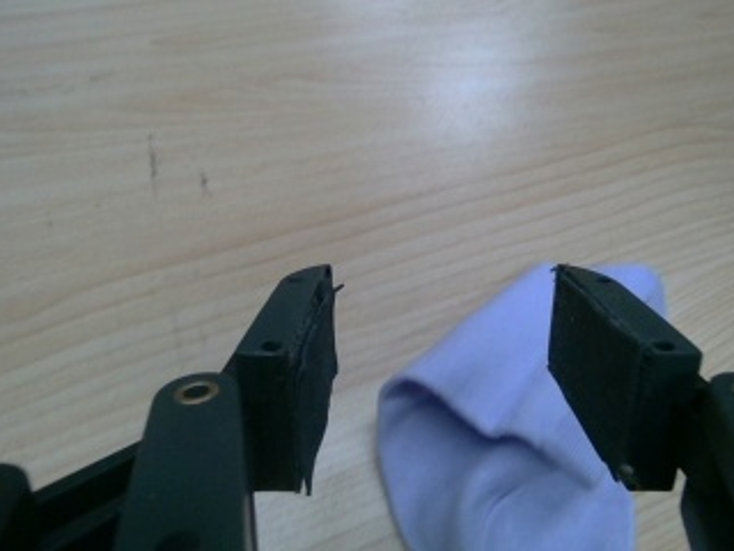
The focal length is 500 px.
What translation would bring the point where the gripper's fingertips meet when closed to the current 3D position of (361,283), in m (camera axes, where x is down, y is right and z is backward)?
(0.001, -0.018, -0.090)

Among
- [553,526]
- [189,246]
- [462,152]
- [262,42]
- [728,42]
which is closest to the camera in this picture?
[553,526]

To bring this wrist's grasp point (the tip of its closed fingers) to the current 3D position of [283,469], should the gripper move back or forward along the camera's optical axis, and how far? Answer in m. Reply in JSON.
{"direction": "back", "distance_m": 0.035}

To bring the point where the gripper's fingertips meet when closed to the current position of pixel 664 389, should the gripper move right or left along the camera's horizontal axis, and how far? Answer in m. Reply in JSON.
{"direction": "right", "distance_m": 0.027}

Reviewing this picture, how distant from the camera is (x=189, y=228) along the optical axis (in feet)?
0.700

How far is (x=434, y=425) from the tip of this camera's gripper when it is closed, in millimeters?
69

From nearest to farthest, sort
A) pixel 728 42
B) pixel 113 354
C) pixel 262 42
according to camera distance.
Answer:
pixel 113 354, pixel 262 42, pixel 728 42

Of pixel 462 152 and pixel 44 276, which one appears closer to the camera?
pixel 44 276

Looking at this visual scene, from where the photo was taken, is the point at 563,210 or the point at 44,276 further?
the point at 563,210

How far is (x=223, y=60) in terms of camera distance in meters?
0.281

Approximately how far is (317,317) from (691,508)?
63 mm

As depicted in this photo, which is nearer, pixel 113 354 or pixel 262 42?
pixel 113 354

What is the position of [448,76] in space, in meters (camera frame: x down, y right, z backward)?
(-0.114, 0.047, -0.283)

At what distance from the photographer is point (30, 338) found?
0.598 feet

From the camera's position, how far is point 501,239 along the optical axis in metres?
0.216

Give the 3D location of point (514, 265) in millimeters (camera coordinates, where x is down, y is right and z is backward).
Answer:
(-4, 63, -209)

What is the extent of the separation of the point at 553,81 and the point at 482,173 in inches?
3.73

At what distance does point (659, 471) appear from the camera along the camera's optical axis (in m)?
0.072

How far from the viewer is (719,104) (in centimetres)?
28.1

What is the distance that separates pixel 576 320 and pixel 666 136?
22.7 cm

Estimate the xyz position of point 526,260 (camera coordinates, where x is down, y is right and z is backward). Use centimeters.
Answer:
(-0.6, 6.8, -21.0)

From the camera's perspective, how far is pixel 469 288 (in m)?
0.201

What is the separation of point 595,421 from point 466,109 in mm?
218

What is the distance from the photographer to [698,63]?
0.303 meters

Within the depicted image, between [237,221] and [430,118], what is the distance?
0.116 meters

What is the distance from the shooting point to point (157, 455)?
0.190 ft

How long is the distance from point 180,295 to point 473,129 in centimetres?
16.4
